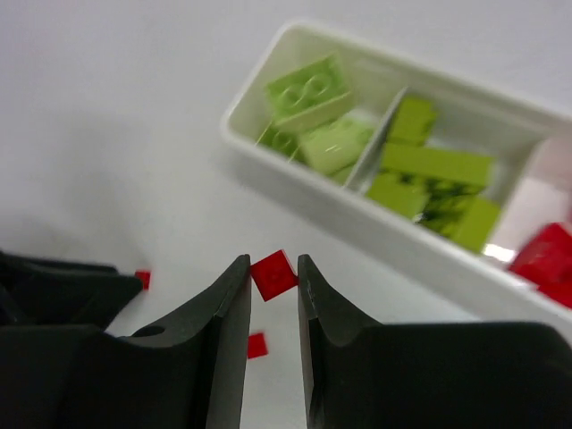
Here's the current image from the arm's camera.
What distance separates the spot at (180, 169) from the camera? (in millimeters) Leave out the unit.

305

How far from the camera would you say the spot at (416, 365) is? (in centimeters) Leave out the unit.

3.2

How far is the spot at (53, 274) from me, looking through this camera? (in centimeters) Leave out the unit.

21.0

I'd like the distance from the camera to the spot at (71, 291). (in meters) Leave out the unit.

0.225

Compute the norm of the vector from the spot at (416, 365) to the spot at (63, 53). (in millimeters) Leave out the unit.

468

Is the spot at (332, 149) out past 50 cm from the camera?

no

